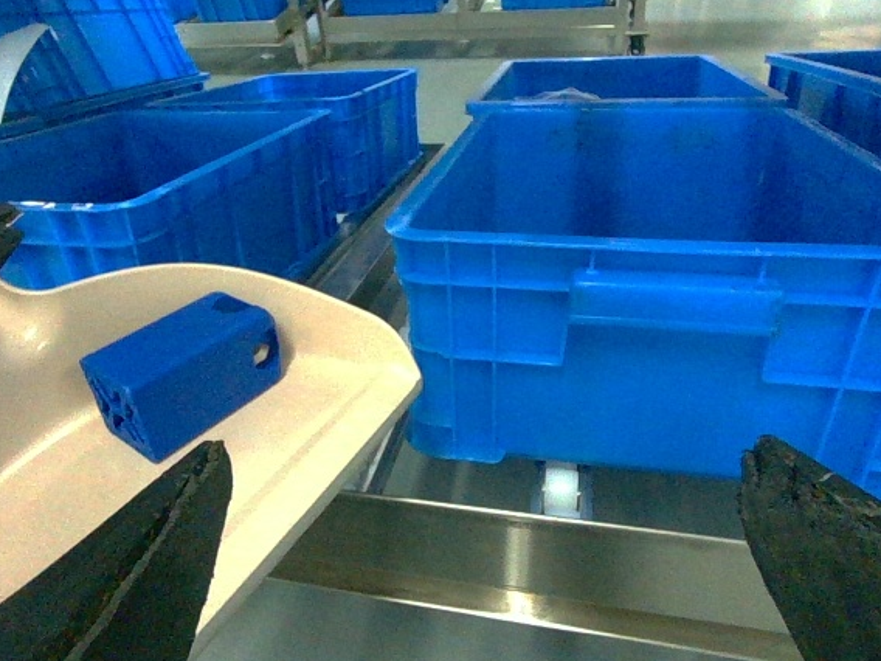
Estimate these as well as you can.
In order to align with the blue crate located at (649, 287), should the arm translate left or right? Format: JSON

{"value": "right"}

Give the depth of the blue crate located at (649, 287) relative to the camera. Measure in millimeters. Format: JSON

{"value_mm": 318}

